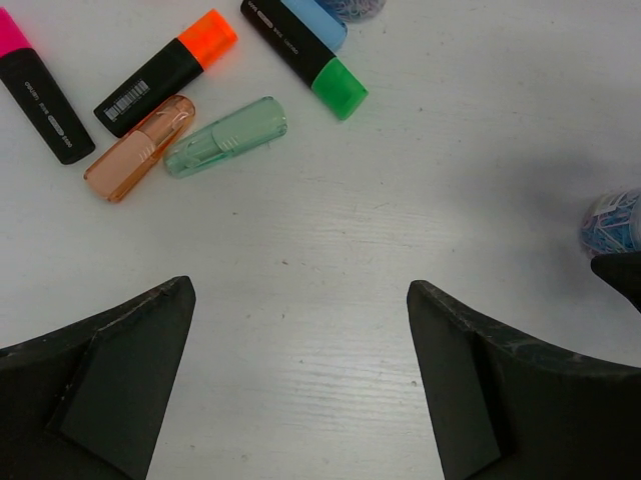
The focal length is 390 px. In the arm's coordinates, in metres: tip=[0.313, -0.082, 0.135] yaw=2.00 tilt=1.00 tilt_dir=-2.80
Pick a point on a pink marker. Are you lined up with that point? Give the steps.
Pink marker: at (34, 85)
Where the gripper would land if lowered vertically: (284, 286)
Offset right in the picture ≈ -0.158 m
Offset up in the picture ≈ 0.125 m
Picture right, in the arm's axes = (cos(yaw), sin(yaw)) = (cos(2.00), sin(2.00)) = (-0.416, 0.909)
Picture up, in the arm's axes = (-sin(yaw), cos(yaw)) = (-0.909, -0.416)
Move = offset right · picture right + offset up · picture up = -0.158 · (-0.416, 0.909) + 0.125 · (-0.909, -0.416) = (-0.048, -0.196) m
Target = tip + move = (0.313, -0.082) + (-0.048, -0.196) = (0.265, -0.278) m
Distance to move = √((-0.048)² + (-0.196)²) = 0.202 m
Lined up (within 0.02 m)? 0.202 ≥ 0.02, so no
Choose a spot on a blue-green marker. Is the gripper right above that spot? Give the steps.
Blue-green marker: at (305, 45)
Where the gripper would land if lowered vertically: (284, 286)
Offset right in the picture ≈ 0.012 m
Offset up in the picture ≈ 0.158 m
Picture right, in the arm's axes = (cos(yaw), sin(yaw)) = (cos(2.00), sin(2.00)) = (-0.416, 0.909)
Picture up, in the arm's axes = (-sin(yaw), cos(yaw)) = (-0.909, -0.416)
Move = offset right · picture right + offset up · picture up = 0.012 · (-0.416, 0.909) + 0.158 · (-0.909, -0.416) = (-0.149, -0.055) m
Target = tip + move = (0.313, -0.082) + (-0.149, -0.055) = (0.164, -0.137) m
Distance to move = √((-0.149)² + (-0.055)²) = 0.159 m
Lined up (within 0.02 m)? 0.159 ≥ 0.02, so no
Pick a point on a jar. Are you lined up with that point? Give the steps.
Jar: at (611, 222)
Where the gripper would land if lowered vertically: (284, 286)
Offset right in the picture ≈ 0.222 m
Offset up in the picture ≈ 0.045 m
Picture right, in the arm's axes = (cos(yaw), sin(yaw)) = (cos(2.00), sin(2.00)) = (-0.416, 0.909)
Picture up, in the arm's axes = (-sin(yaw), cos(yaw)) = (-0.909, -0.416)
Move = offset right · picture right + offset up · picture up = 0.222 · (-0.416, 0.909) + 0.045 · (-0.909, -0.416) = (-0.133, 0.183) m
Target = tip + move = (0.313, -0.082) + (-0.133, 0.183) = (0.180, 0.101) m
Distance to move = √((-0.133)² + 0.183²) = 0.226 m
Lined up (within 0.02 m)? 0.226 ≥ 0.02, so no
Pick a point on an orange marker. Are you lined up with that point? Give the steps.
Orange marker: at (166, 73)
Where the gripper would land if lowered vertically: (284, 286)
Offset right in the picture ≈ -0.078 m
Offset up in the picture ≈ 0.137 m
Picture right, in the arm's axes = (cos(yaw), sin(yaw)) = (cos(2.00), sin(2.00)) = (-0.416, 0.909)
Picture up, in the arm's axes = (-sin(yaw), cos(yaw)) = (-0.909, -0.416)
Move = offset right · picture right + offset up · picture up = -0.078 · (-0.416, 0.909) + 0.137 · (-0.909, -0.416) = (-0.092, -0.128) m
Target = tip + move = (0.313, -0.082) + (-0.092, -0.128) = (0.221, -0.210) m
Distance to move = √((-0.092)² + (-0.128)²) = 0.158 m
Lined up (within 0.02 m)? 0.158 ≥ 0.02, so no
